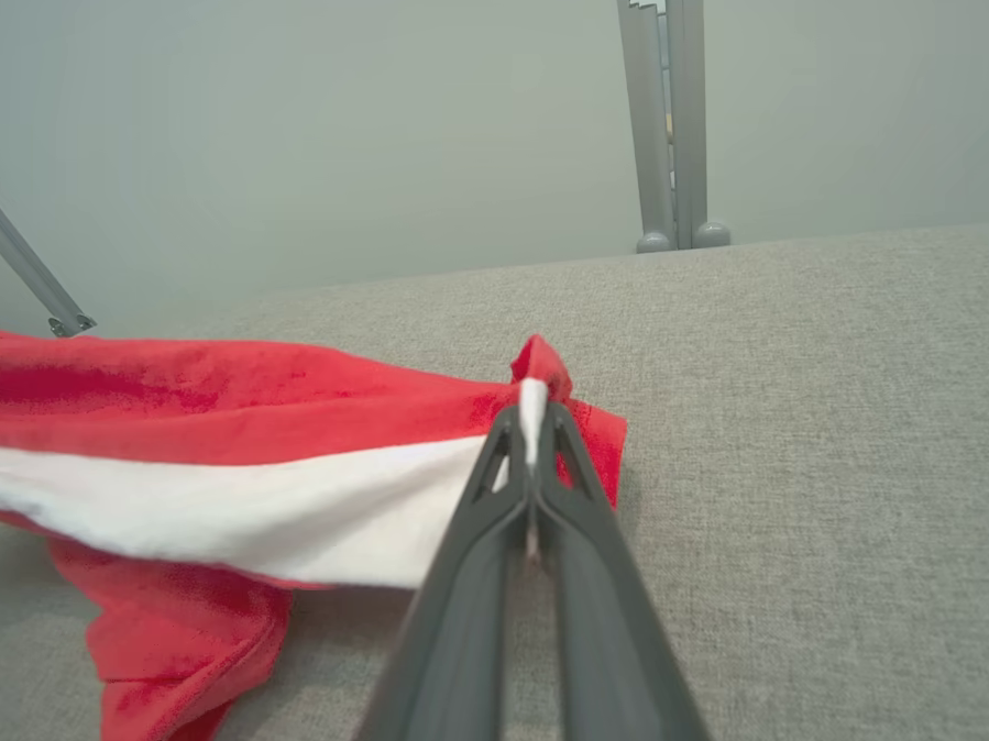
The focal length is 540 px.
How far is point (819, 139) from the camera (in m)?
0.545
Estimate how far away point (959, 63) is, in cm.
47.6
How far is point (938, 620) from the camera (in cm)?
13.7
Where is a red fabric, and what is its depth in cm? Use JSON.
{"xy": [187, 402], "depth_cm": 16.5}
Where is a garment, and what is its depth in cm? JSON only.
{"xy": [231, 471], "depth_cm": 14.6}
